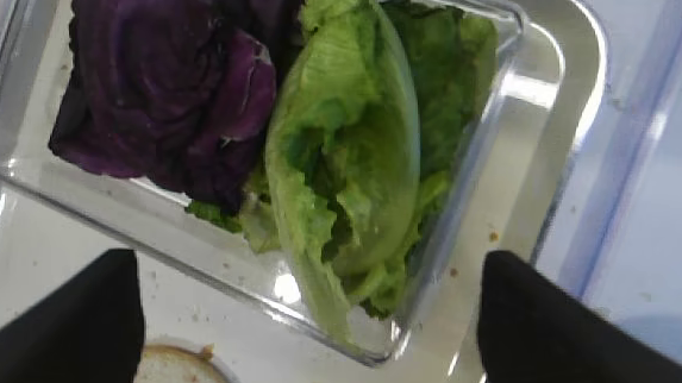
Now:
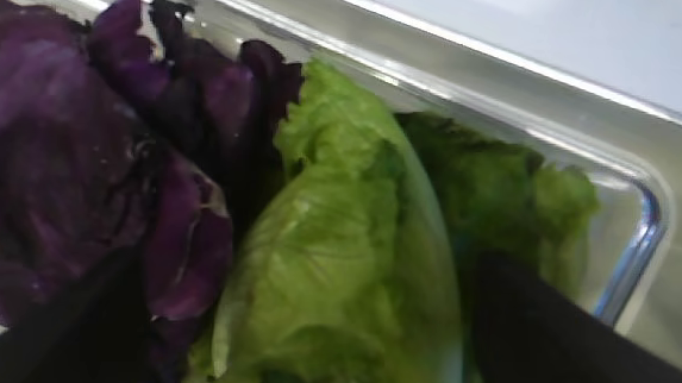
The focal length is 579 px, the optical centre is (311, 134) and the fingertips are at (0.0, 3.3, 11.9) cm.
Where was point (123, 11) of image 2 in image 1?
out of view
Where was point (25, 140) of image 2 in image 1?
[139, 27]
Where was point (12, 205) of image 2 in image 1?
[131, 71]
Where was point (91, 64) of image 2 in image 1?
out of view
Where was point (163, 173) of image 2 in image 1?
[229, 40]
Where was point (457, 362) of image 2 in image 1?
[417, 142]
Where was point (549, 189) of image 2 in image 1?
[467, 27]
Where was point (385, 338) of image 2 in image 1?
[371, 103]
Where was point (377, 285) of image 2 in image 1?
[366, 77]
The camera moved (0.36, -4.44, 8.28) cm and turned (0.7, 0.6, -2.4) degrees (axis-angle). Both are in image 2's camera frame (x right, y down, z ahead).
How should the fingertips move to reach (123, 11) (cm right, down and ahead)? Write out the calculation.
Match in image 1: out of view, so can't triangulate
Depth by eye ≈ 16.0 cm
Right of the camera = (x - centre x) × depth / focal length = (123 - 311) × 16.0 / 579 = -5.2 cm
Down from the camera = (y - centre y) × depth / focal length = (11 - 134) × 16.0 / 579 = -3.4 cm
From the fingertips = (right, down, depth) - fingertips = (-5.2, -3.4, 16.0) - (0.0, 3.3, 11.9) = (-5.2, -6.7, 4.1) cm
Between the fingers? no
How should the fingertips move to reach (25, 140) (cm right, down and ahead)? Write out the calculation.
Match in image 1: (139, 27)
Lens distortion: small
Without the rotation = (139, 27) rotated by (-0.7, -0.6, 2.4) degrees = (137, 27)
Parallax in y = 27 - 140 = -113 px
Pixels from centre = 27 - 134 = -107 px
Depth = (focal length × move down - pixels from centre × move ahead) / parallax = (579 × (-4.44) - (-107) × 8.28) / (-113) = (-2570.76 - (-885.96)) / (-113) = -1684.8 / (-113) = 14.9 cm
Right of the camera = (x - centre x) × depth / focal length = (25 - 311) × 14.9 / 579 = -7.4 cm
Down from the camera = (y - centre y) × depth / focal length = (140 - 134) × 14.9 / 579 = 0.2 cm
From the fingertips = (right, down, depth) - fingertips = (-7.4, 0.2, 14.9) - (0.0, 3.3, 11.9) = (-7.4, -3.1, 3.0) cm
Between the fingers? no
